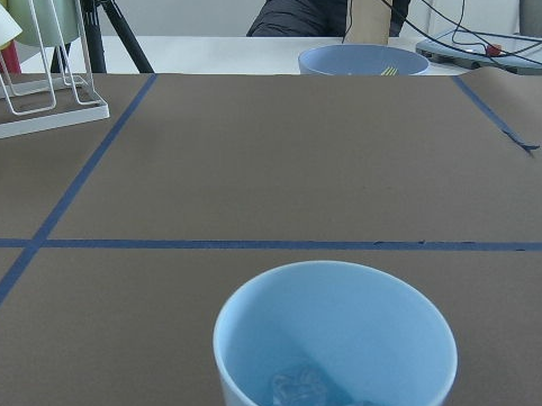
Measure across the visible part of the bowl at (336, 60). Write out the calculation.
Physical span ~ 19.6 cm
Opposite edges: (298, 59), (426, 59)
Span in pixels = 426 - 298 = 128 px
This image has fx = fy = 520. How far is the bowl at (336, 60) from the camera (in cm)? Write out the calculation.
Depth = focal length * physical span / span in pixels = 520 * 19.6 / 128 = 79.6 cm
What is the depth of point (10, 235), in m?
0.369
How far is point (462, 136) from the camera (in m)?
0.525
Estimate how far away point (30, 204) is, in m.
0.406
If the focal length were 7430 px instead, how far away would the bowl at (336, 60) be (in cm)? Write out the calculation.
Depth = focal length * physical span / span in pixels = 7430 * 19.6 / 128 = 1137.7 cm
